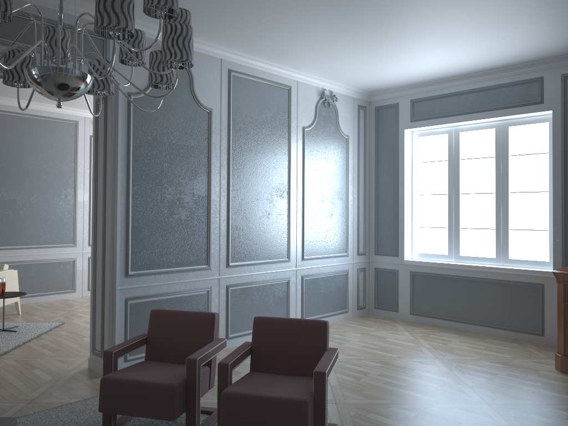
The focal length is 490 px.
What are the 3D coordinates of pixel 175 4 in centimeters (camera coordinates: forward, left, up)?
(165, 36, 67)

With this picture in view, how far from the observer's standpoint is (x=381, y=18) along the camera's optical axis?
3760 mm

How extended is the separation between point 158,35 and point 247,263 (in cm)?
323

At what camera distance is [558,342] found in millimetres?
3958

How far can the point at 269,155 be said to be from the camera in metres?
4.93

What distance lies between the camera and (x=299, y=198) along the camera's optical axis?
5.24 meters

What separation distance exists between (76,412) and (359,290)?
3.68 m

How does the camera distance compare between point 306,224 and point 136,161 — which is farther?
point 306,224

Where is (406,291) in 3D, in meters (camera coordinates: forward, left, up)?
(5.77, -1.44, -1.02)

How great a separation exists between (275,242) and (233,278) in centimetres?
63

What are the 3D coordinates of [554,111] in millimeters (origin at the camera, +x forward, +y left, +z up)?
(4701, -2590, 891)

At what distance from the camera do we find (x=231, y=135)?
4.58m

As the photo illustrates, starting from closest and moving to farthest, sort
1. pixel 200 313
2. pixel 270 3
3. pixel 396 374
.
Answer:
1. pixel 200 313
2. pixel 270 3
3. pixel 396 374

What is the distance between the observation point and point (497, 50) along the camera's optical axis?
4.47 m

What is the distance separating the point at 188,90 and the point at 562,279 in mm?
3437

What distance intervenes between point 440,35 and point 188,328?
308 centimetres

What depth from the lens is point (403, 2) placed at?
348 centimetres

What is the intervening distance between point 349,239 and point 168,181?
2.56 meters

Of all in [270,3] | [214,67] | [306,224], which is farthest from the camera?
[306,224]

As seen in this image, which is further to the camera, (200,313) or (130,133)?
(130,133)

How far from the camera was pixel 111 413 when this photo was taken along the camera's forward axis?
259cm

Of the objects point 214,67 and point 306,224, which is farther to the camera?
point 306,224

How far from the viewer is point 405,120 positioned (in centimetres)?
583
